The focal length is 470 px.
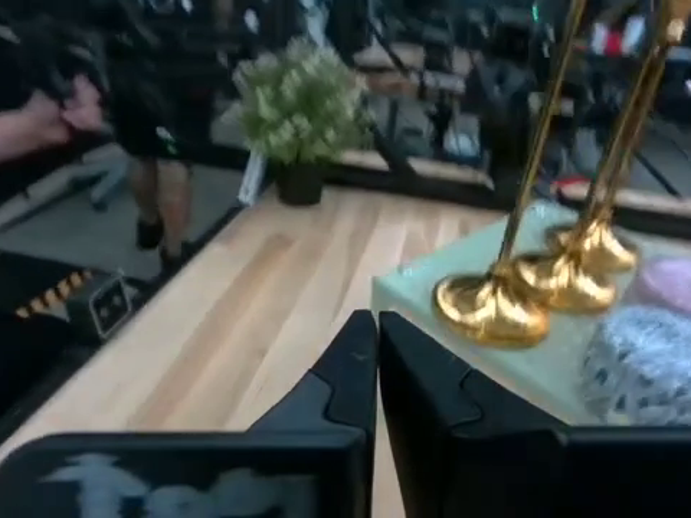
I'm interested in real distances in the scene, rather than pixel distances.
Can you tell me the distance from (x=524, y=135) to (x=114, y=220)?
2.193 meters

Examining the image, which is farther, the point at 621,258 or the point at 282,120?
the point at 282,120

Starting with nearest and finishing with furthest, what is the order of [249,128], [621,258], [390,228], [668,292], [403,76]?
[668,292] → [621,258] → [249,128] → [390,228] → [403,76]

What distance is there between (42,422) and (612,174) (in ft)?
1.378

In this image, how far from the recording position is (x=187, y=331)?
43.9 centimetres

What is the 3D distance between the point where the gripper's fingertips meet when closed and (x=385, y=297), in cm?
18.4

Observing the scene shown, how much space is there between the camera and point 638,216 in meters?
0.712

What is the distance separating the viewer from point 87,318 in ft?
1.282

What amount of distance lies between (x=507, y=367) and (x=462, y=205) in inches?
20.58

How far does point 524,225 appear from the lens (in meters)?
0.376

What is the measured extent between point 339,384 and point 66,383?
38.6 centimetres

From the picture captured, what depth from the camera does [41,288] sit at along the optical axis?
1.830 metres

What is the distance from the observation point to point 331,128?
0.586 m

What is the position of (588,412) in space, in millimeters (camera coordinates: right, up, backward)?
(109, -69, -210)

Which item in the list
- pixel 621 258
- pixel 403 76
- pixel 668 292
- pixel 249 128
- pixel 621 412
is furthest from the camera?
pixel 403 76

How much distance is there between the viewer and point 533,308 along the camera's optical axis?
0.264 metres

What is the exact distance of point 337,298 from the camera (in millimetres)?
502

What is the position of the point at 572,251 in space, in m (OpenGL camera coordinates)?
(0.141, 0.005, -0.292)

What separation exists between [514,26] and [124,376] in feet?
1.752

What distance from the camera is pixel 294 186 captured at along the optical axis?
66.9 centimetres

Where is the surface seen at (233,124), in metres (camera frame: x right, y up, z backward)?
(-0.145, 0.175, -0.607)

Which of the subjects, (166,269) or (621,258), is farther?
(166,269)

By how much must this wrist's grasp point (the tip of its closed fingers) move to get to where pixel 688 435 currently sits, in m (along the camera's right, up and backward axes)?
(0.017, 0.004, 0.073)

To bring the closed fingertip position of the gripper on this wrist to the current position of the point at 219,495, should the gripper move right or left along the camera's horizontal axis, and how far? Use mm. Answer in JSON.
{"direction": "left", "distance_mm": 19}

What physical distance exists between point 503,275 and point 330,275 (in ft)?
0.990

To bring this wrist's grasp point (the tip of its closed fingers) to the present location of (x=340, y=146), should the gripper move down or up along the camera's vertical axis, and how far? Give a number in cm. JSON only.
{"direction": "up", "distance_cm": 16.3}

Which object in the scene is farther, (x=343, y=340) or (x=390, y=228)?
(x=390, y=228)
